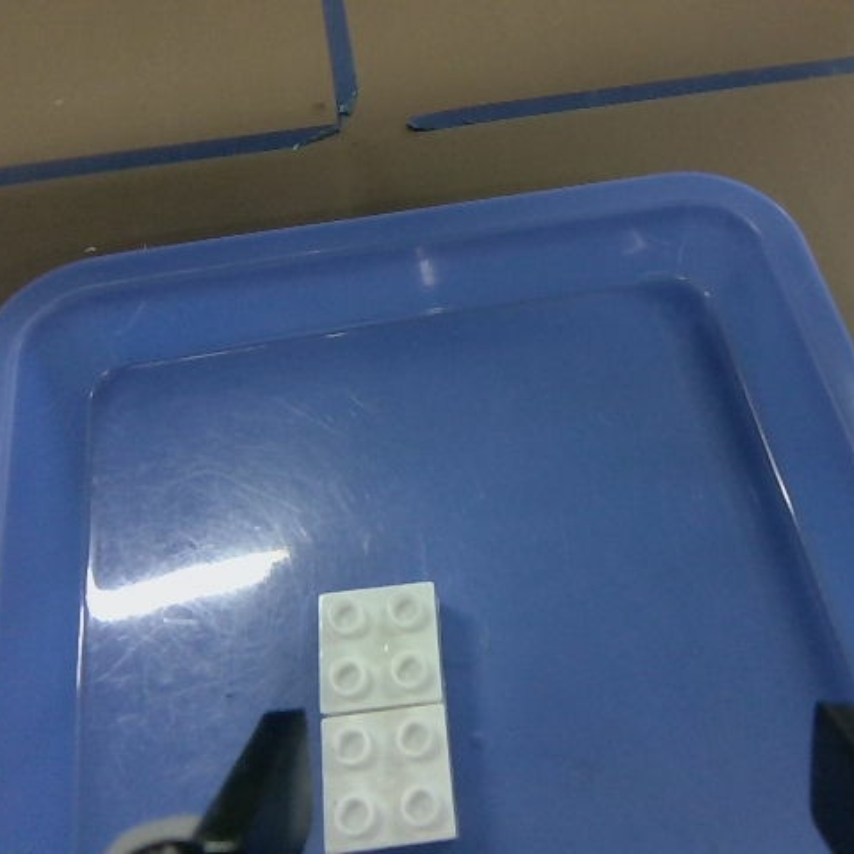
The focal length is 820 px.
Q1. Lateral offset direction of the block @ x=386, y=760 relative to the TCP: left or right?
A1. left

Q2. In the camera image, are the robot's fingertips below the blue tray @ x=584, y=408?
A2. yes

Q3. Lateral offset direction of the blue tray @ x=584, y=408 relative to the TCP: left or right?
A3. right

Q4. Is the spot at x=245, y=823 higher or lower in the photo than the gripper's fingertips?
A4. lower

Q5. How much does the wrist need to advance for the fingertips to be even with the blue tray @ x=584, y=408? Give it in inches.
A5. ~4.6 in

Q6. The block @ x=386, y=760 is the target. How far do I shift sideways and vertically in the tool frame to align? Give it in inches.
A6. left 1.5 in, then down 1.1 in

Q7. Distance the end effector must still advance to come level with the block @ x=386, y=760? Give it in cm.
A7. ~4.3 cm

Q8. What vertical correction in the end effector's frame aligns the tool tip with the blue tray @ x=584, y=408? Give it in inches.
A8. up 2.1 in

